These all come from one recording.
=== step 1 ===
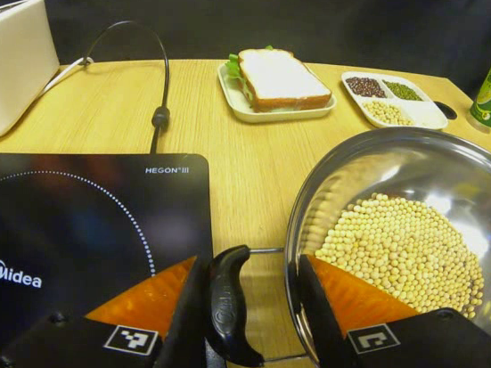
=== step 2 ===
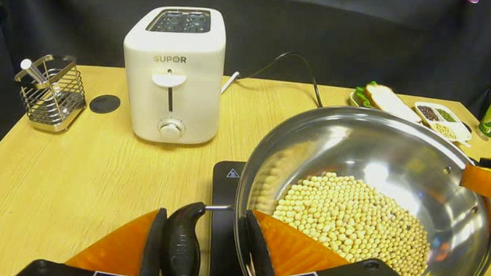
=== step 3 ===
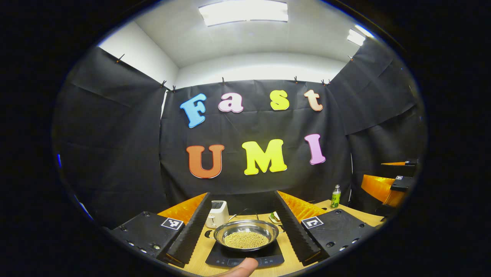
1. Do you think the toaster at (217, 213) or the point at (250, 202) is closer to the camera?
toaster at (217, 213)
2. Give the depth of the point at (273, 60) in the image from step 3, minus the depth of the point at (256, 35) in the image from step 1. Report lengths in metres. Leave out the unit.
1.20
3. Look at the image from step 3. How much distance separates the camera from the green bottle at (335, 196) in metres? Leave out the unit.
0.54
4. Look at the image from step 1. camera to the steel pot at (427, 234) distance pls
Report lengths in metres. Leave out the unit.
0.21
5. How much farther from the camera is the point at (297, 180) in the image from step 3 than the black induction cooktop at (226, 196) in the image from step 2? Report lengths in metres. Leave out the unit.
0.63
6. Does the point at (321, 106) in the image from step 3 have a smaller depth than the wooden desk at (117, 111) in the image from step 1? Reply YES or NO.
NO
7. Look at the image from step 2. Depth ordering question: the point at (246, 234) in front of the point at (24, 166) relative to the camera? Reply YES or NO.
YES
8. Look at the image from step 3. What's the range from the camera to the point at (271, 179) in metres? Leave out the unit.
0.88
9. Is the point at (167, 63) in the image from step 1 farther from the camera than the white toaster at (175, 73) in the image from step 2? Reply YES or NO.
YES
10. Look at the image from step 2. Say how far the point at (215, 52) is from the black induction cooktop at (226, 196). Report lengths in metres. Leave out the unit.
0.16
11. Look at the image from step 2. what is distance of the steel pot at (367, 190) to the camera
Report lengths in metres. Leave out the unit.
0.26
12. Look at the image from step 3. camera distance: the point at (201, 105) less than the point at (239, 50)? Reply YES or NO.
YES
